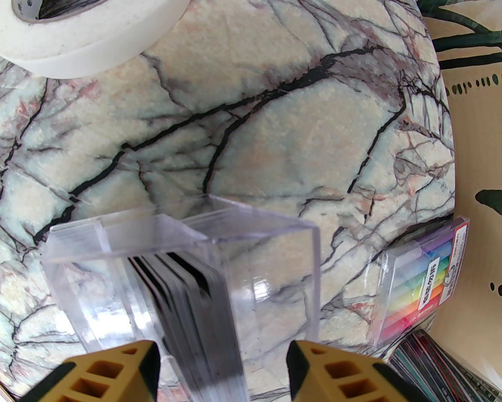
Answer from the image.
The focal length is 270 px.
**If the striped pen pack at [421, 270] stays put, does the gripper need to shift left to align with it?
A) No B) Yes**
A

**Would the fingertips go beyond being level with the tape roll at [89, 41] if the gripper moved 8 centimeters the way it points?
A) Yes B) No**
A

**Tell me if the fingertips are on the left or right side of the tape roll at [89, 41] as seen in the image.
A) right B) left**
A

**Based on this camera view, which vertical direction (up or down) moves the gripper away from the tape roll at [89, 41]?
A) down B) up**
A

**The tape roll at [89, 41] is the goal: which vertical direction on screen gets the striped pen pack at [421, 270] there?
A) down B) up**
B

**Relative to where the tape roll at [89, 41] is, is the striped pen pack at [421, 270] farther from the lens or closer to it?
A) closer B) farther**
B

